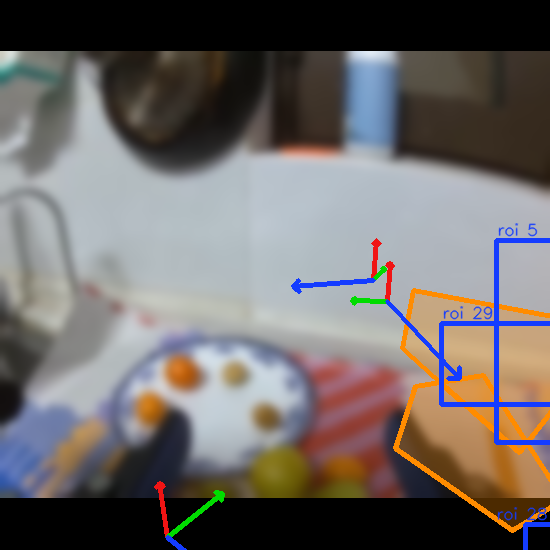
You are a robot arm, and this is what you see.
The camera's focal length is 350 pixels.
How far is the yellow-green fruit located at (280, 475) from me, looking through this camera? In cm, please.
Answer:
It's about 22.2 cm away.
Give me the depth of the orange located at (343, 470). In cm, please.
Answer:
It's 23.9 cm away.
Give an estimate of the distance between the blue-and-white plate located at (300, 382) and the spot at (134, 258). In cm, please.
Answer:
roughly 29.7 cm
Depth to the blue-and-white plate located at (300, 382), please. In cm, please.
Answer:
36.4 cm.
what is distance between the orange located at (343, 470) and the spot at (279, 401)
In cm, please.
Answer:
About 11.9 cm.
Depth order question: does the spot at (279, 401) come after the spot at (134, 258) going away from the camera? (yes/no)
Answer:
No.
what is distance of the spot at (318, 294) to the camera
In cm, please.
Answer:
Around 40.9 cm.
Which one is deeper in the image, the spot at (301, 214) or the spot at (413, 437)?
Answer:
The spot at (301, 214) is farther.
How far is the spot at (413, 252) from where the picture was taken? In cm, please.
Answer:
Looks like 35.4 cm.
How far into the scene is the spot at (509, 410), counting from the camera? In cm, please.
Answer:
I'd say 31.5 cm.
